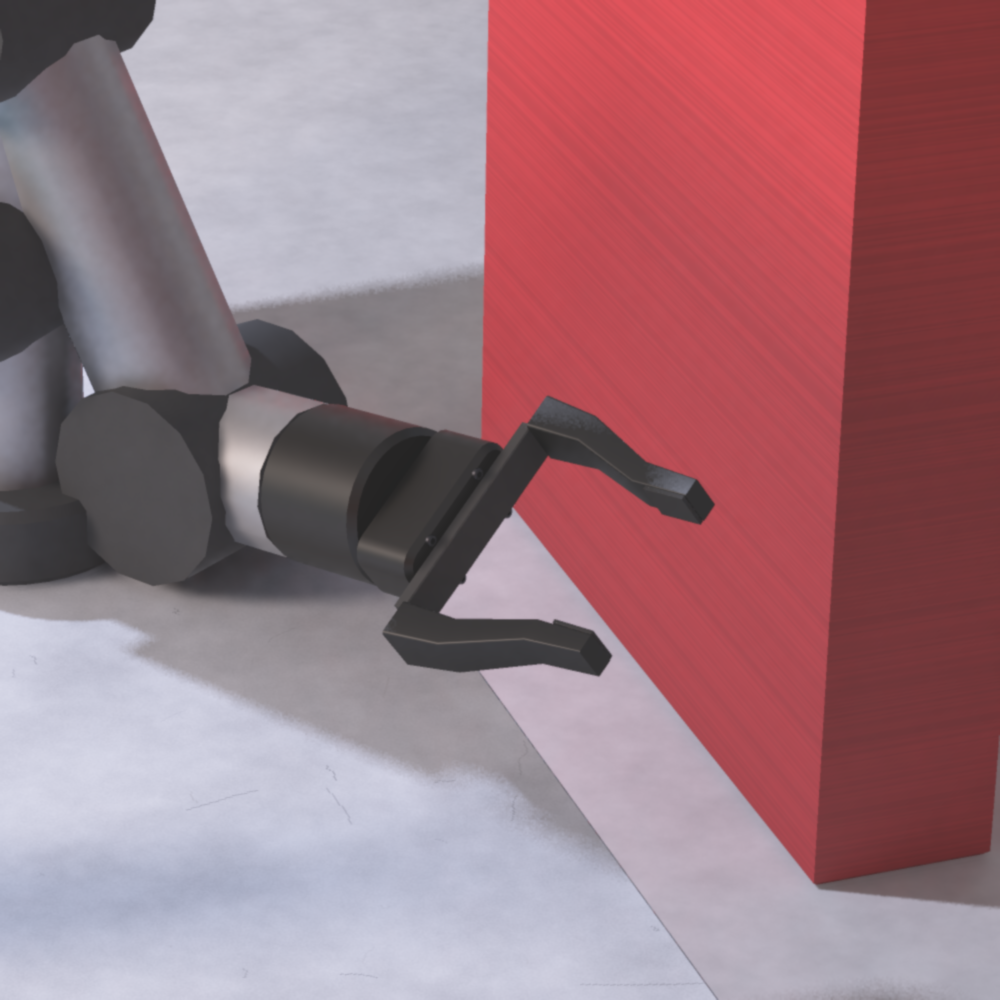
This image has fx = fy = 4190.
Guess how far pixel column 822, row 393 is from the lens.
Approximately 8.9 feet.
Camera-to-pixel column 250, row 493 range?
Approximately 5.6 feet.
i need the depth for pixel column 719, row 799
Approximately 9.7 feet.
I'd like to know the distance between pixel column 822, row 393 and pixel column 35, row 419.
Approximately 3.4 feet.
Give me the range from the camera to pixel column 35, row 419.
Approximately 5.8 feet.
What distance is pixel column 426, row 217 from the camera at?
Approximately 12.7 feet.
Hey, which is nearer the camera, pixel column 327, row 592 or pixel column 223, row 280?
Pixel column 327, row 592.
